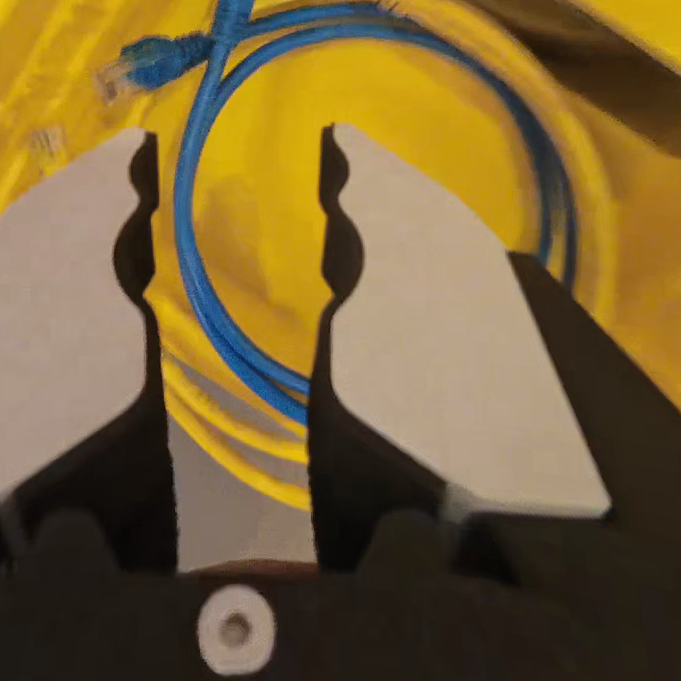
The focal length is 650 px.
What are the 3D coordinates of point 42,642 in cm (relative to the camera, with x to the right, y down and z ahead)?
(-2.3, 2.2, 5.2)

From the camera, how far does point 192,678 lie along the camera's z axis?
0.053 m

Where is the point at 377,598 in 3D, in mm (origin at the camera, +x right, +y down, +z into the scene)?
(2, 19, 59)

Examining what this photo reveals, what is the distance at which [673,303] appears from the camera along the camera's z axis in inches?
8.69

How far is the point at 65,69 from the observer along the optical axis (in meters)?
0.175

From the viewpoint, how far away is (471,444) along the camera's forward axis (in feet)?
0.244

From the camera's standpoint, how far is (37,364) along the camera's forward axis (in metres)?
0.074

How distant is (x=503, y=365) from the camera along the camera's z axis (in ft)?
0.271

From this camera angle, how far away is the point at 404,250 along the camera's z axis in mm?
95

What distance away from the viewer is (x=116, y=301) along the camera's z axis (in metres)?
0.082

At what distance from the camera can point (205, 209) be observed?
0.244 meters
